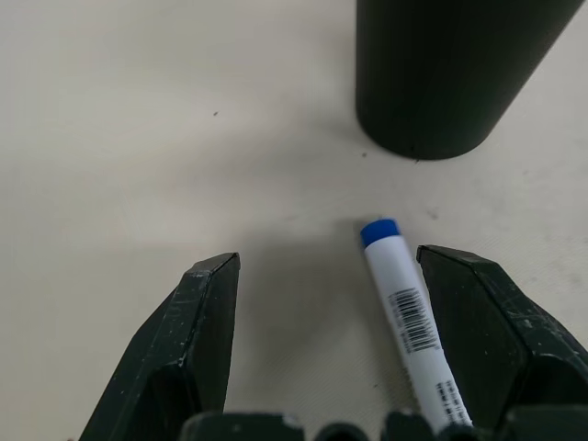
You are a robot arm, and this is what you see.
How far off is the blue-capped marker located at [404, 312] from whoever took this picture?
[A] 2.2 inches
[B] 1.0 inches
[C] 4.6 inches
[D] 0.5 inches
C
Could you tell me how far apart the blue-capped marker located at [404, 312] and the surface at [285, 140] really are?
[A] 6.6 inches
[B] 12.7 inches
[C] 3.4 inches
C
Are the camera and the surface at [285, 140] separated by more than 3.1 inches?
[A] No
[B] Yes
B
